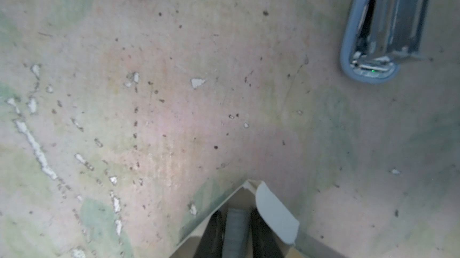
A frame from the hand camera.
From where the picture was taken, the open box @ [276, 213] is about 9 centimetres away.
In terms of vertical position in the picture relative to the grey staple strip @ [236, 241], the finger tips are further up.
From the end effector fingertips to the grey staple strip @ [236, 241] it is 1 centimetre.
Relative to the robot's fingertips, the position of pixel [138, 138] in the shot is higher.
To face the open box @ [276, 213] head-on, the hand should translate 2 centimetres to the right and 1 centimetre up.
